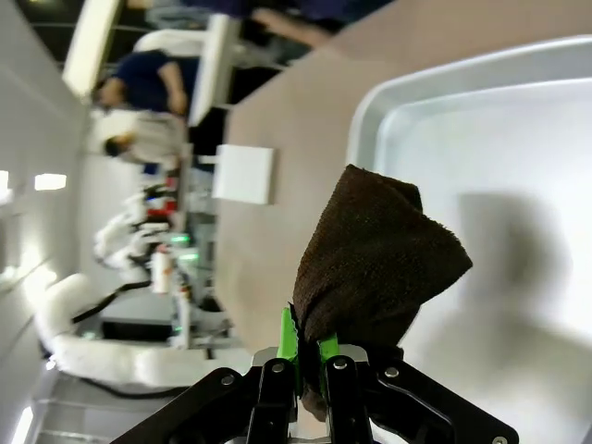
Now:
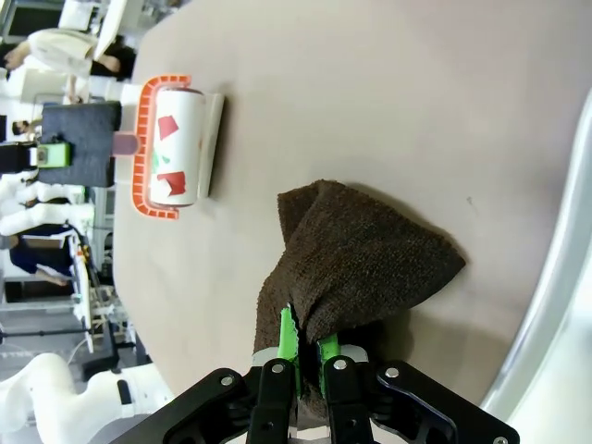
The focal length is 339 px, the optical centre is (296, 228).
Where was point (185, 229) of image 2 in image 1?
[261, 226]
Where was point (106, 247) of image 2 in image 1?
[208, 284]
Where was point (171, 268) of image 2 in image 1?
[253, 254]
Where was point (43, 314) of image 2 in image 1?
hidden
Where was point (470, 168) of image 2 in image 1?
[350, 158]
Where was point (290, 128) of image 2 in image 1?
[303, 159]
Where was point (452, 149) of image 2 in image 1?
[346, 153]
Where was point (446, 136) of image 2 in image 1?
[344, 149]
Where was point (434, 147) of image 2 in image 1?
[341, 154]
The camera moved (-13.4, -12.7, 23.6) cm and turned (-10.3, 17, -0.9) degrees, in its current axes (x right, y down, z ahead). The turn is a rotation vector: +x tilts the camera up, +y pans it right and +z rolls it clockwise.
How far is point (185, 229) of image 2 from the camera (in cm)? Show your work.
Same point in image 1: (261, 226)
Lens distortion: small
Without the rotation = (261, 226) rotated by (10.3, -17, 0.9) degrees = (151, 160)
Shift in y = 160 - 229 = -69 px
Pixels from centre = 160 - 228 = -68 px
Depth = (focal length * move down - pixels from centre * move ahead) / shift = (339 * (-12.7) - (-68) * 23.6) / (-69) = (-4305.3 - (-1604.8)) / (-69) = -2700.5 / (-69) = 39.1 cm
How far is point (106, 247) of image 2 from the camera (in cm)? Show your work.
Same point in image 1: (208, 284)
Lens distortion: too large to triangulate
Depth ~ 183.6 cm
